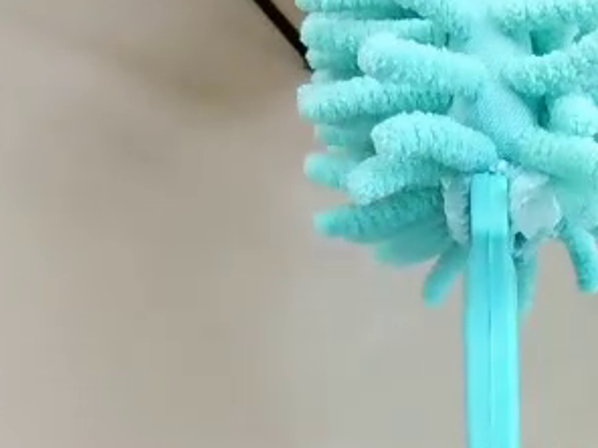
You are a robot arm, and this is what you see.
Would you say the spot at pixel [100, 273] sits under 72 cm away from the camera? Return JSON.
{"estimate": true}
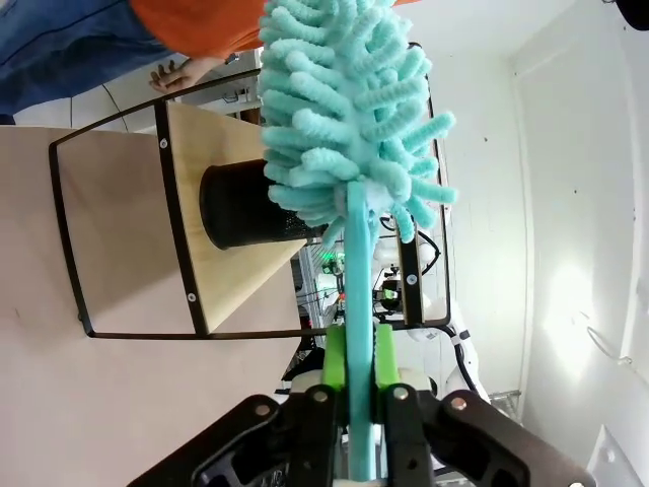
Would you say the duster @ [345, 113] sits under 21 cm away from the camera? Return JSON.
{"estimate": true}
